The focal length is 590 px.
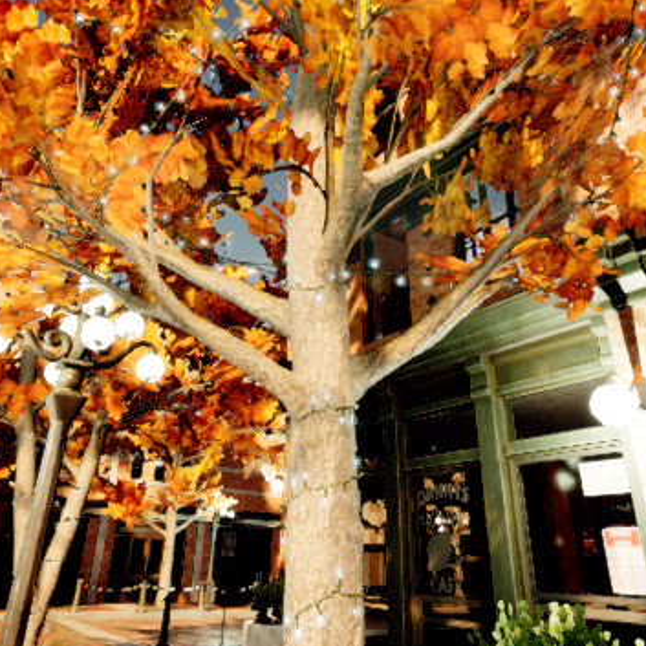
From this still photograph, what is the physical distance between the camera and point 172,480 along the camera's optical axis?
70.2ft

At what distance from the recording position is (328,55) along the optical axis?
246cm

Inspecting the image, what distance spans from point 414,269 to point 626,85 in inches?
196

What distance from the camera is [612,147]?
2.75m

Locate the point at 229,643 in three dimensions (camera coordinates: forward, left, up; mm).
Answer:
(14169, 2125, -7058)

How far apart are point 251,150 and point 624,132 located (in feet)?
14.5

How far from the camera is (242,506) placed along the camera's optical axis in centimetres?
2687

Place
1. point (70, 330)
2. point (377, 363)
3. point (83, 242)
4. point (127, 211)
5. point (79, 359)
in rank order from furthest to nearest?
point (70, 330) → point (79, 359) → point (83, 242) → point (377, 363) → point (127, 211)

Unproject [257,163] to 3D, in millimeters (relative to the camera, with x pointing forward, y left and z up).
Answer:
(2424, 283, 689)

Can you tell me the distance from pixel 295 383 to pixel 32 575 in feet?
9.24

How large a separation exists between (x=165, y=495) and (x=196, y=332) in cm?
2420

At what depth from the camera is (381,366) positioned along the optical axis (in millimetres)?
2908

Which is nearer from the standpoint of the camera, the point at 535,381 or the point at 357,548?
the point at 357,548

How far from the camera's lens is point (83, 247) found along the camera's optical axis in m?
3.11

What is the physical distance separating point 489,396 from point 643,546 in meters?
1.84

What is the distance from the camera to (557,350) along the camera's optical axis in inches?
225

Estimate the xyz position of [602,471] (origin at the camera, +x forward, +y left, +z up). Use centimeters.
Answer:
(527, -238, -122)

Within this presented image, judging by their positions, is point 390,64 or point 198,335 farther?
point 198,335

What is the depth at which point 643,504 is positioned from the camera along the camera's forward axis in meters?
4.77

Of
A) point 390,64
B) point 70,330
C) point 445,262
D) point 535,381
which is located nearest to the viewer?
point 390,64

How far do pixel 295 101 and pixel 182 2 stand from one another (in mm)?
1021

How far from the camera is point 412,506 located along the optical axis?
7.01 meters

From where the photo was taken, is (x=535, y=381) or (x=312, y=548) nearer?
(x=312, y=548)
